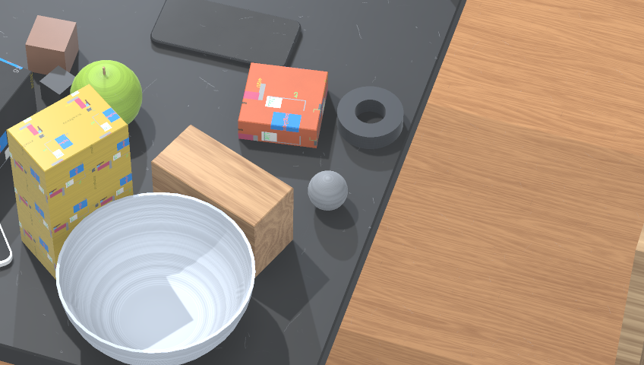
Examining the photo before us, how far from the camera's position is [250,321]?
2421 mm

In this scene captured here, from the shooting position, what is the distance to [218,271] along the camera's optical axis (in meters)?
2.427

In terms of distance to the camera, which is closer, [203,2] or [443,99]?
[203,2]

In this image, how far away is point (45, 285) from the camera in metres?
2.445

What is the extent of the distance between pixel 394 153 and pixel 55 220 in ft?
1.241

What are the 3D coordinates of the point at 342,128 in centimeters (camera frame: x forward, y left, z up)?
(255.5, -2.1, 5.5)

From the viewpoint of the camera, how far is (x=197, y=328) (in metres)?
2.410

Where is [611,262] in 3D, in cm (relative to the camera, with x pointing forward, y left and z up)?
(345.4, -40.0, -11.1)

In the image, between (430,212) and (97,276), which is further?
(430,212)

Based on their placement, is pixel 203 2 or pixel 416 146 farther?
pixel 416 146

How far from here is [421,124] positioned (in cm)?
360.5

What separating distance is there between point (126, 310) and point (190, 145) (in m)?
0.173

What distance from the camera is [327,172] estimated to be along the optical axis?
248.7 cm

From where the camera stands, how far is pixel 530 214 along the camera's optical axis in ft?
11.501

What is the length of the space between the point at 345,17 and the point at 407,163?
90.9cm

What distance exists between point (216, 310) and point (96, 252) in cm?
12.9

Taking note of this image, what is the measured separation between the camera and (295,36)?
2.640m
